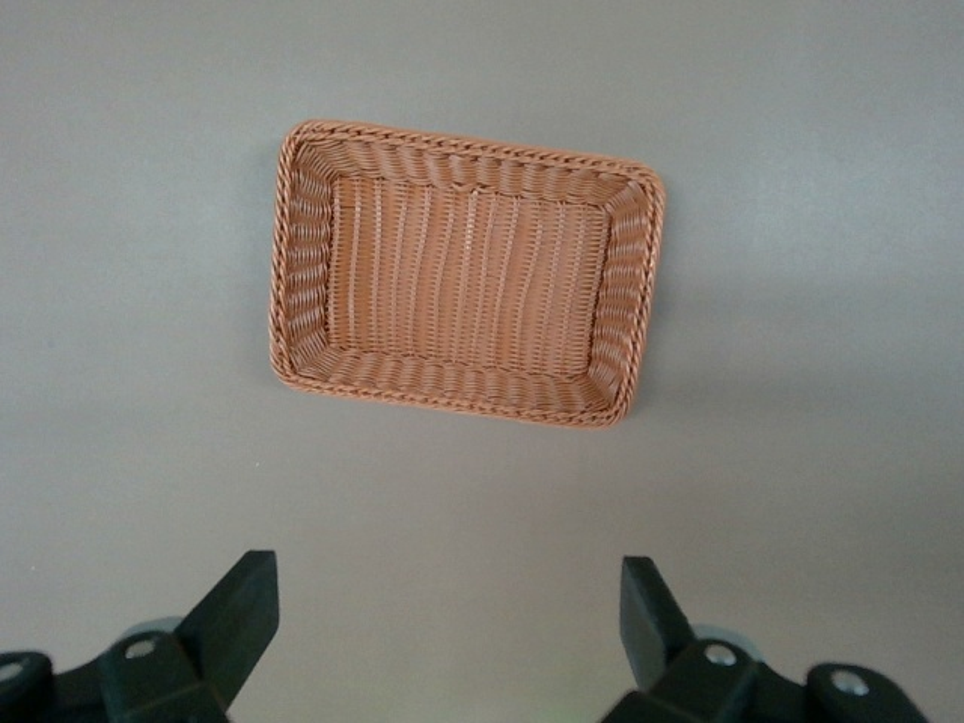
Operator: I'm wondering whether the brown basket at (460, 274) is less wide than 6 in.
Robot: no
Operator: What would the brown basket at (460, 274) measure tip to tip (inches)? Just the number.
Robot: 13.6
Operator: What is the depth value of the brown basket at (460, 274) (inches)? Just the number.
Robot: 23.2
